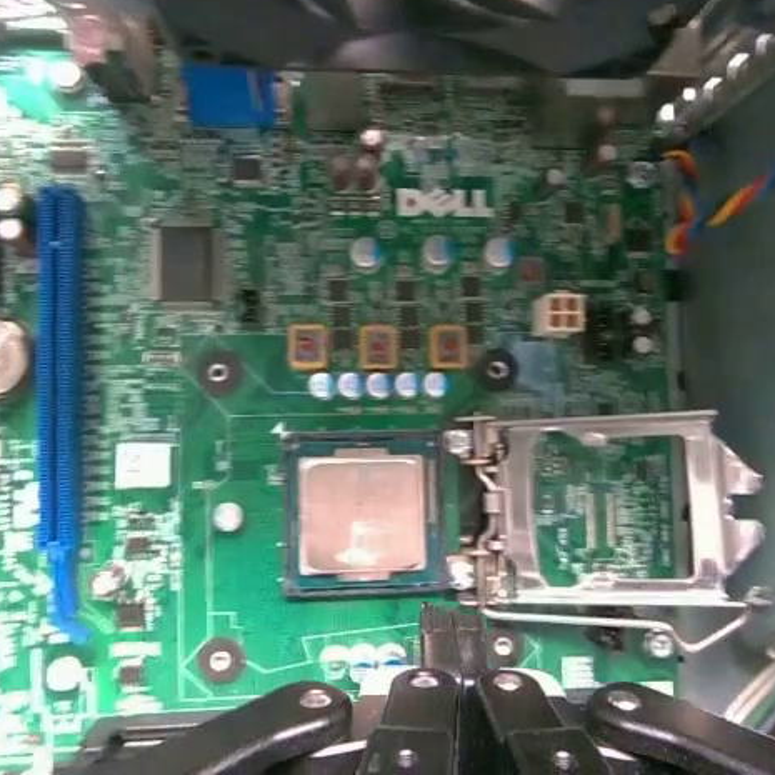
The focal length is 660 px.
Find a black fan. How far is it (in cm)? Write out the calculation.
Position in the image: (600, 25)
Edges: (164, 25), (679, 25)
Size in the image = 679 - 164 = 515 px
True size: about 9.2 cm
Distance = focal length * true size / size in the image = 660 * 9.2 / 515 = 11.8 cm
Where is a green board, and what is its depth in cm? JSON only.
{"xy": [204, 582], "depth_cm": 17.2}
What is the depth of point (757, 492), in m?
0.161
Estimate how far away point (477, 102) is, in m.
0.184
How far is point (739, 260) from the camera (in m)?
0.168
